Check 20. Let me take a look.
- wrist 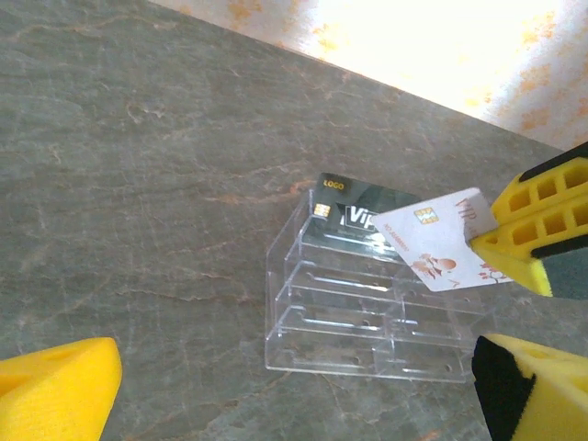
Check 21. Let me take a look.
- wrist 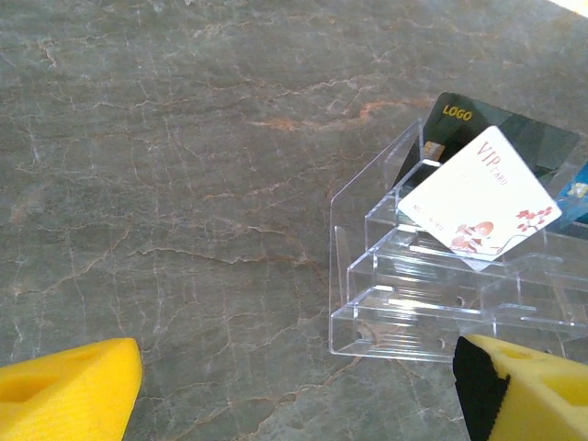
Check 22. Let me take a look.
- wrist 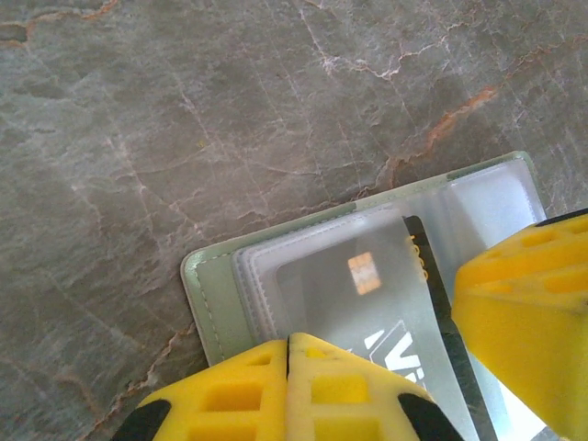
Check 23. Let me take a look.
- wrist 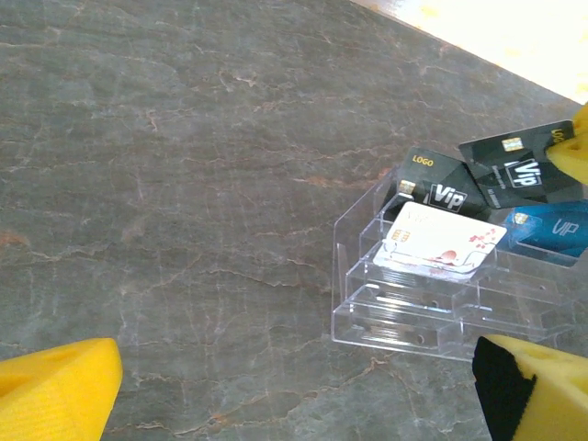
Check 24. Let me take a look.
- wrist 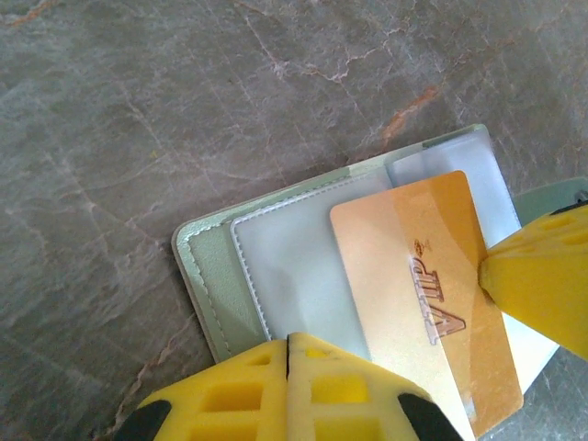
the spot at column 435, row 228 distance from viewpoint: 12.0cm
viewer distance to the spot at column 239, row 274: 9.5cm
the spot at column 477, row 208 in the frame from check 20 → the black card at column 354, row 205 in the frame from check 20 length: 11.1cm
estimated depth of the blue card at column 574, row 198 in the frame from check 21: 20.4cm
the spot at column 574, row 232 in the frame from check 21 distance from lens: 22.0cm
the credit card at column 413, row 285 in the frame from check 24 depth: 11.4cm
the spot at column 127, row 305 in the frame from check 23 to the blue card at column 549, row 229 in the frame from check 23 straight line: 31.8cm
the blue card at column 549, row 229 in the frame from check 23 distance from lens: 27.9cm
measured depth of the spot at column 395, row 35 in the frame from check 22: 13.7cm
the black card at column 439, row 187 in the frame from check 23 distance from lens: 25.0cm
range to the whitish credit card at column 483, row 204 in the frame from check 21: 18.3cm
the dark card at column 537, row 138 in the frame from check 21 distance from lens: 18.2cm
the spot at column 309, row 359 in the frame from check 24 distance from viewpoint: 7.7cm
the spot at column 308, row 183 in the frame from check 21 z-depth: 25.3cm
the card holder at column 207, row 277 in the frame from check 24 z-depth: 9.1cm
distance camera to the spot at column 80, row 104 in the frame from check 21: 21.9cm
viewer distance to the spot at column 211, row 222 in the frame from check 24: 9.5cm
